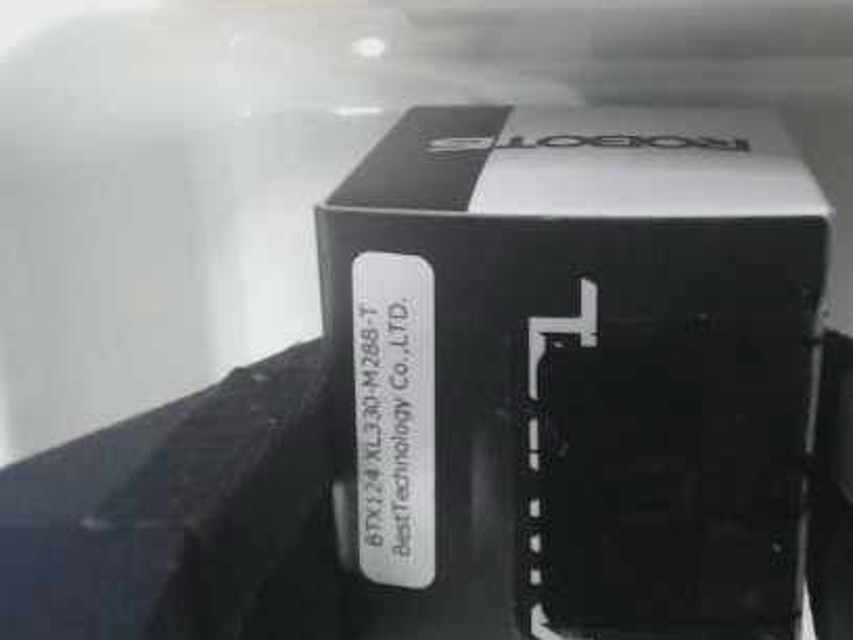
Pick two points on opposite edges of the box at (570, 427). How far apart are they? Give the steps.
Physical size ≈ 4.5 cm
Edge pixels: (341, 427), (808, 427)
Size in the image = 808 - 341 = 467 px
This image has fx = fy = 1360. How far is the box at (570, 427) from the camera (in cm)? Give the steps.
Distance = focal length · physical size / size in the image = 1360 · 4.5 / 467 = 13.1 cm
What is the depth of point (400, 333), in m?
0.13
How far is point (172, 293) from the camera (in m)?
0.20
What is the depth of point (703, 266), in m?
0.12
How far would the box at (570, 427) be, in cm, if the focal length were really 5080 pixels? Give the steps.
Distance = focal length · physical size / size in the image = 5080 · 4.5 / 467 = 49.0 cm
